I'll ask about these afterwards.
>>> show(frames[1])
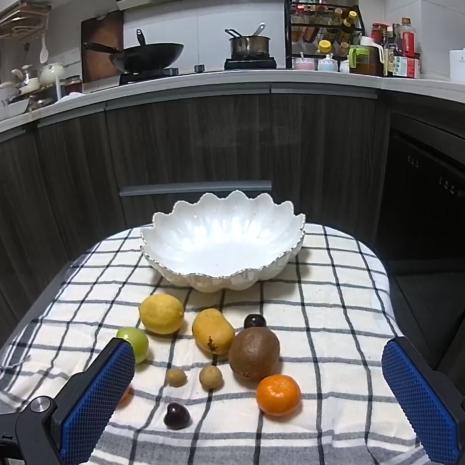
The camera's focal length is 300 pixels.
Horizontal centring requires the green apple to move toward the right.
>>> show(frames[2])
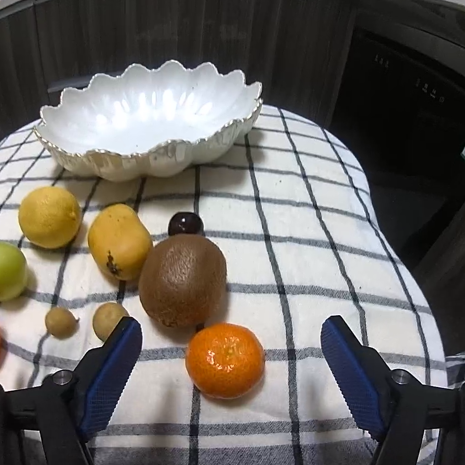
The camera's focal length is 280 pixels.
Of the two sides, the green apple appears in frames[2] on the left.
